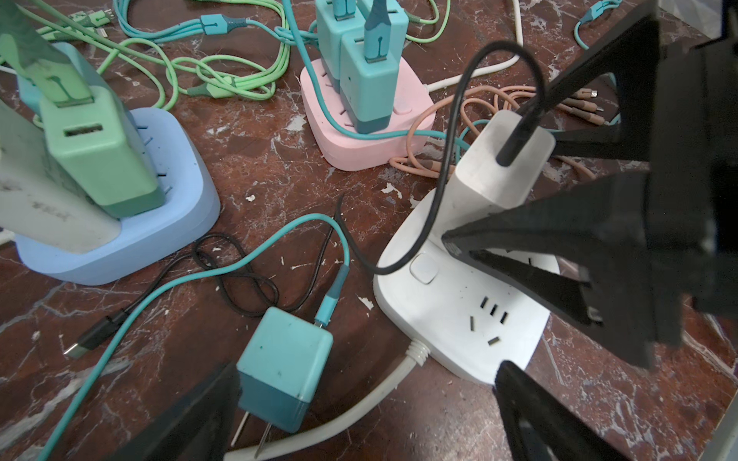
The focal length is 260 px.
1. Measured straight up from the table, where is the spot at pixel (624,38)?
It's 11.9 centimeters up.
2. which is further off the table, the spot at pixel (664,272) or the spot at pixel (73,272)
It's the spot at pixel (664,272).
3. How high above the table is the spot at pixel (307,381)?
Its height is 2.7 centimeters.
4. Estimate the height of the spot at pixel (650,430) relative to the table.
It's 0.0 centimeters up.
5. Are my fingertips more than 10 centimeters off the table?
No.
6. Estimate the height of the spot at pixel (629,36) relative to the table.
It's 12.1 centimeters up.
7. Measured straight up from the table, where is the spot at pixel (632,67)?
Its height is 11.2 centimeters.
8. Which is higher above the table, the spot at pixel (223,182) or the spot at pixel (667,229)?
It's the spot at pixel (667,229).
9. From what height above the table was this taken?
The camera is at 17.6 centimeters.
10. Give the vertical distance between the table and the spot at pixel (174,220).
Its height is 2.9 centimeters.
